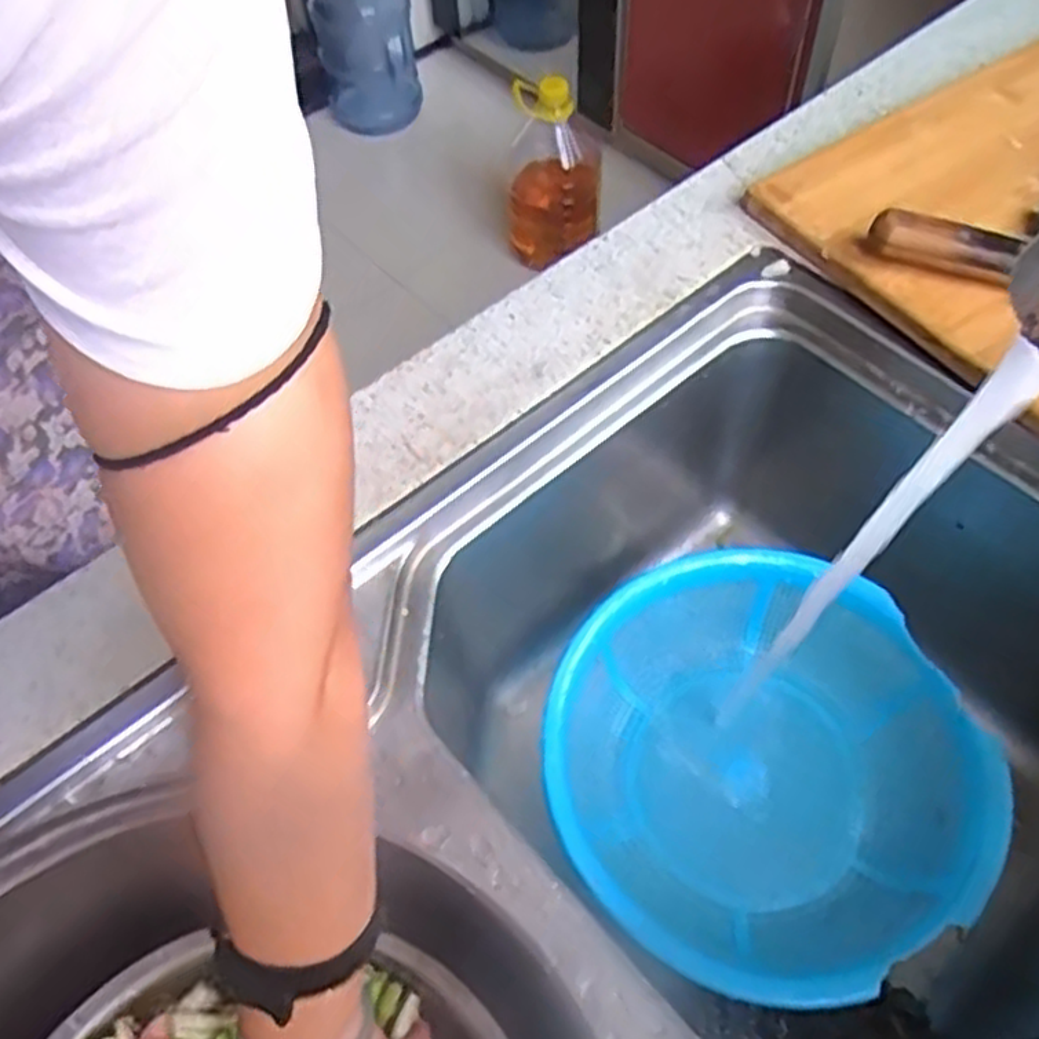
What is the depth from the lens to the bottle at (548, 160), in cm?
159.8
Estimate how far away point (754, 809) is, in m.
0.523
